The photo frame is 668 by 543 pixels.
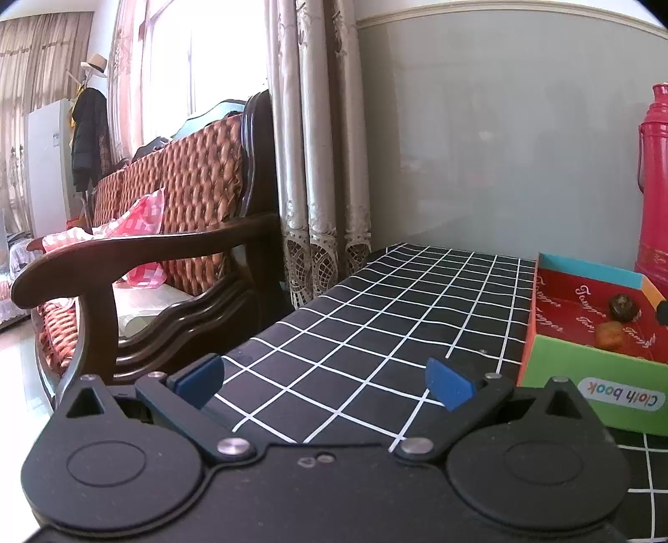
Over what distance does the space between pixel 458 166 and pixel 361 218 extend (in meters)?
0.231

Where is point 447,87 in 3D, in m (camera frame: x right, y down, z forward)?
(0.244, -0.400, 0.513)

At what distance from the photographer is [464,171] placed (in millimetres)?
555

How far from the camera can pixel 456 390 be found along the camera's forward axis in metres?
0.102

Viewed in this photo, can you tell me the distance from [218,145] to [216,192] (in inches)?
5.22

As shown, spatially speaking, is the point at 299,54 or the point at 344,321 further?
the point at 299,54

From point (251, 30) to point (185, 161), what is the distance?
0.546 meters

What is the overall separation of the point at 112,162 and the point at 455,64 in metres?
1.853

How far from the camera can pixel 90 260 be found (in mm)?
364

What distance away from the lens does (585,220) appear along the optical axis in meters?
0.431

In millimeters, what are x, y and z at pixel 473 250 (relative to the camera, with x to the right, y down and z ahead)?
(299, -66, 589)

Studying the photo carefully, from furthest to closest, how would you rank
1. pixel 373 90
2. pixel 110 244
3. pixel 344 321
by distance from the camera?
1. pixel 373 90
2. pixel 110 244
3. pixel 344 321

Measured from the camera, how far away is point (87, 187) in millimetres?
1489

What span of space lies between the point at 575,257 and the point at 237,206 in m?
0.745

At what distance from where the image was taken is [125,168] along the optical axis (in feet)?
4.201

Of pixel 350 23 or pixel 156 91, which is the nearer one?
pixel 350 23

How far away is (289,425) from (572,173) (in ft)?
2.019

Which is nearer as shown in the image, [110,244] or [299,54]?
[110,244]

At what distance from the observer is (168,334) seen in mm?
561

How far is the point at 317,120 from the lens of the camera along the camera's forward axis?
1.754ft

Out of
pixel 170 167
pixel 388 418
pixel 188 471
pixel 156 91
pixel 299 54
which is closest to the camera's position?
pixel 188 471

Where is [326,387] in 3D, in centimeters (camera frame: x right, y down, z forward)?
(-0.1, 7.9, 22.7)

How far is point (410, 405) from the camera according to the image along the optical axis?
0.655 feet
